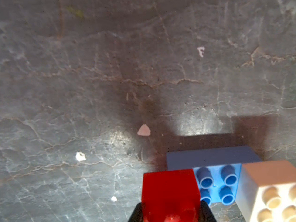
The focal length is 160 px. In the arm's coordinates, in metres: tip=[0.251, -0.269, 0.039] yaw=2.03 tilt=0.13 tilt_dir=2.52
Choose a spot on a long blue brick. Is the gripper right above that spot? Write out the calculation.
Long blue brick: at (214, 183)
Where the gripper would land: (171, 210)
Offset right in the picture: about 0.030 m
Offset up in the picture: about 0.006 m
Picture right, in the arm's axes = (cos(yaw), sin(yaw)) = (cos(2.03), sin(2.03)) = (-0.443, 0.896)
Picture up, in the arm's axes = (-sin(yaw), cos(yaw)) = (-0.896, -0.443)
Move = offset right * picture right + offset up * picture up = 0.030 * (-0.443, 0.896) + 0.006 * (-0.896, -0.443) = (-0.019, 0.024) m
Goal = tip + move = (0.251, -0.269) + (-0.019, 0.024) = (0.232, -0.245) m
Distance to move = sqrt((-0.019)^2 + 0.024^2) = 0.031 m
Lined up (within 0.02 m)? 0.031 >= 0.02, so no
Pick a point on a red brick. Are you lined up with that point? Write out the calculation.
Red brick: at (170, 189)
Where the gripper would land: (171, 210)
Offset right in the picture: about -0.001 m
Offset up in the picture: about 0.017 m
Picture right, in the arm's axes = (cos(yaw), sin(yaw)) = (cos(2.03), sin(2.03)) = (-0.443, 0.896)
Picture up, in the arm's axes = (-sin(yaw), cos(yaw)) = (-0.896, -0.443)
Move = offset right * picture right + offset up * picture up = -0.001 * (-0.443, 0.896) + 0.017 * (-0.896, -0.443) = (-0.015, -0.008) m
Goal = tip + move = (0.251, -0.269) + (-0.015, -0.008) = (0.236, -0.277) m
Distance to move = sqrt((-0.015)^2 + (-0.008)^2) = 0.017 m
Lined up (within 0.02 m)? 0.017 < 0.02, so yes
